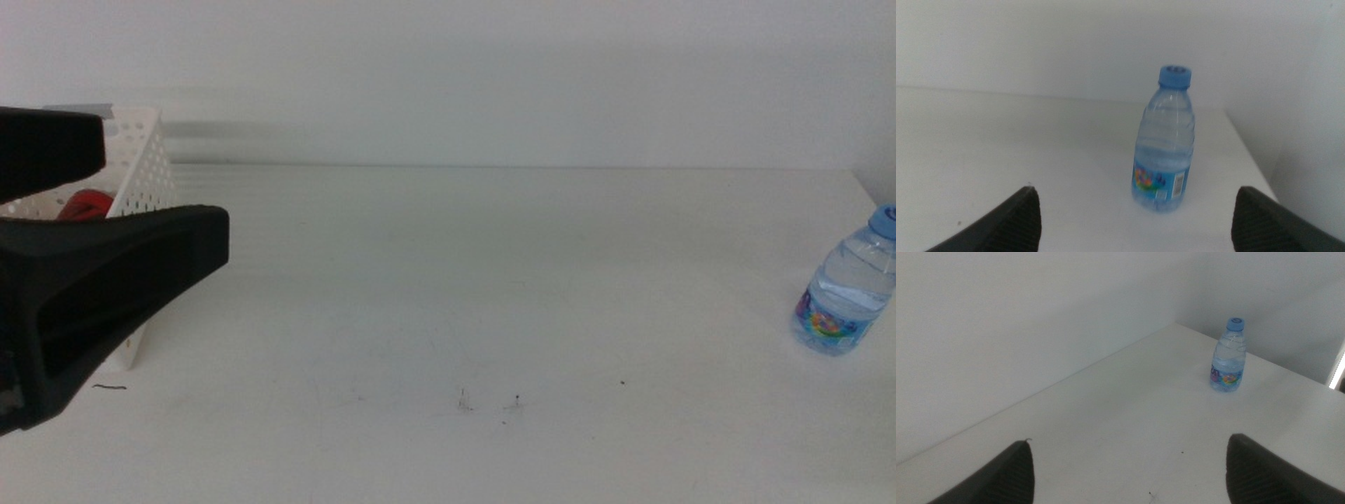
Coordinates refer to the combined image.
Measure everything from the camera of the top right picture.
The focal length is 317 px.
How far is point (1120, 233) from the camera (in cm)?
34.9
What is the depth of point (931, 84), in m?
0.640
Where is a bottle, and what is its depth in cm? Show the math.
Pixel: (1166, 150)
Edges: (1138, 132), (1194, 143)
Size in pixels = √((1194 − 1138)² + (143 − 132)²) = 57 px
True size ≈ 6.1 cm
Distance = focal length × true size ÷ size in pixels = 317 × 6.1 ÷ 57 = 33.9 cm
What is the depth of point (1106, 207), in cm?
38.3
